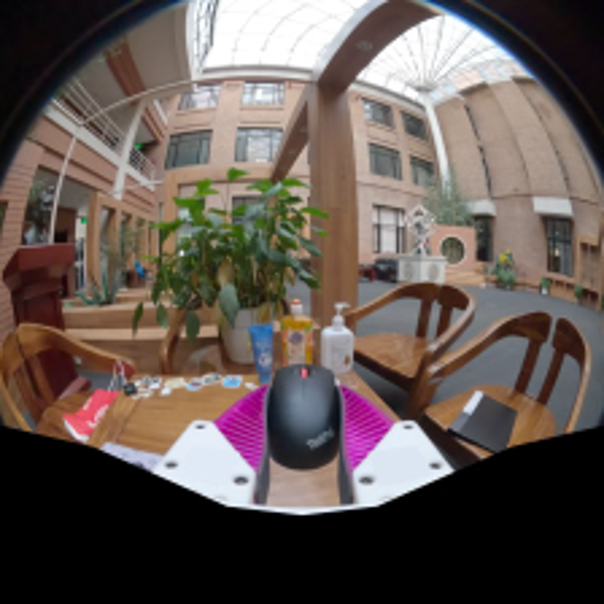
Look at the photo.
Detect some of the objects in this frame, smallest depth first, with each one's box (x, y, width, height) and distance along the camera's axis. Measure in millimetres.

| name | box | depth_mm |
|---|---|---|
| small sticker | [186, 378, 19, 13] | 575 |
| blue squeeze tube | [248, 324, 24, 59] | 596 |
| yellow bottle | [280, 299, 33, 68] | 596 |
| small sticker | [221, 375, 22, 13] | 609 |
| white pump bottle | [321, 302, 32, 73] | 630 |
| wooden chair | [345, 283, 130, 135] | 1076 |

